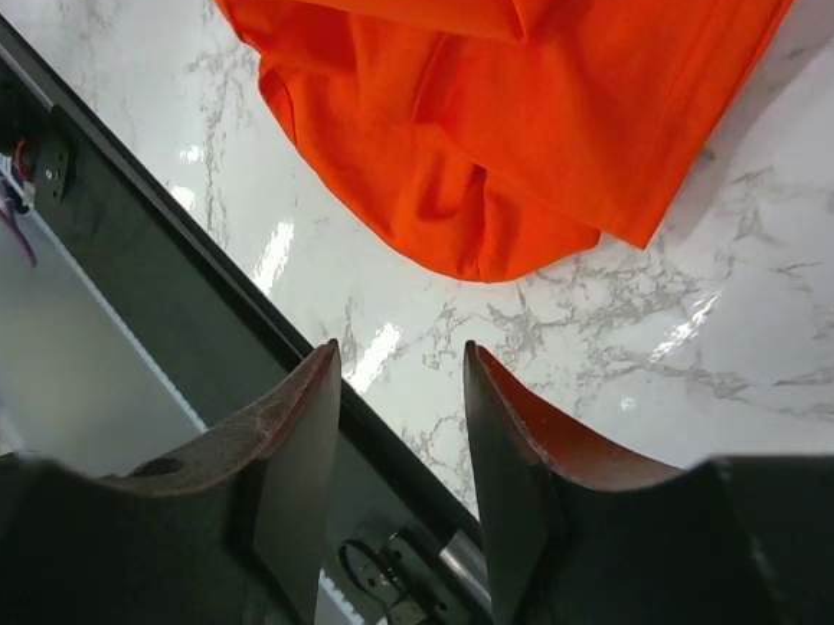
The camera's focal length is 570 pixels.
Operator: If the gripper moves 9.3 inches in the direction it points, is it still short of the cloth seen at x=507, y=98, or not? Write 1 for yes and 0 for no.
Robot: 0
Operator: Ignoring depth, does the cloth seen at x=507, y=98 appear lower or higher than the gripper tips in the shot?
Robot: higher
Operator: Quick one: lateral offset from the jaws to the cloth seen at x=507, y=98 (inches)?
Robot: right by 1.7
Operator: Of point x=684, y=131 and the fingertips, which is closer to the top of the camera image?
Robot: point x=684, y=131
